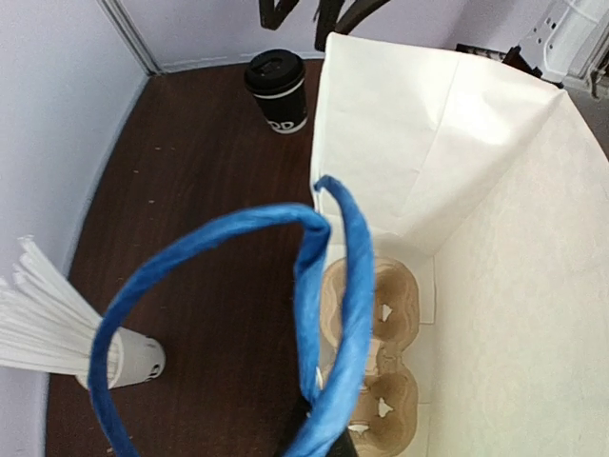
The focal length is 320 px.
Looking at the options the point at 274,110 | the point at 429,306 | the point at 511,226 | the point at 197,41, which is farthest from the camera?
the point at 197,41

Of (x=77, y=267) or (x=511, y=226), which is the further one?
(x=77, y=267)

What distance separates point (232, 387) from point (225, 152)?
355mm

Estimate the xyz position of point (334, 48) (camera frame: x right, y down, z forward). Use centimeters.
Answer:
(1.2, -10.2, 15.1)

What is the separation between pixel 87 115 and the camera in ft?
1.648

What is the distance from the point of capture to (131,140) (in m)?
0.551

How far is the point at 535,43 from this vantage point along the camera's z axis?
0.281m

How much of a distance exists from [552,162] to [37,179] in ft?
2.241

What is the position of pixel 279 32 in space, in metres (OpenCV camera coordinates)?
(-0.069, -0.420, 0.562)

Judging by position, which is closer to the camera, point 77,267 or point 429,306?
point 429,306

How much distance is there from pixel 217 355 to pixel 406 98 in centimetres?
36.5

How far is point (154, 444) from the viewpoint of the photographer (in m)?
0.350

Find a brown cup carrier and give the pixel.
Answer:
[376,353]

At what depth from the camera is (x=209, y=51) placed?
2.017 feet

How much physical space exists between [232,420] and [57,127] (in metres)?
0.577

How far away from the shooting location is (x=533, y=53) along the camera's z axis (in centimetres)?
29.1

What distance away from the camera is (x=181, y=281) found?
429 millimetres

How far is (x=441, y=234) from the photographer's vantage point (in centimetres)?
32.2
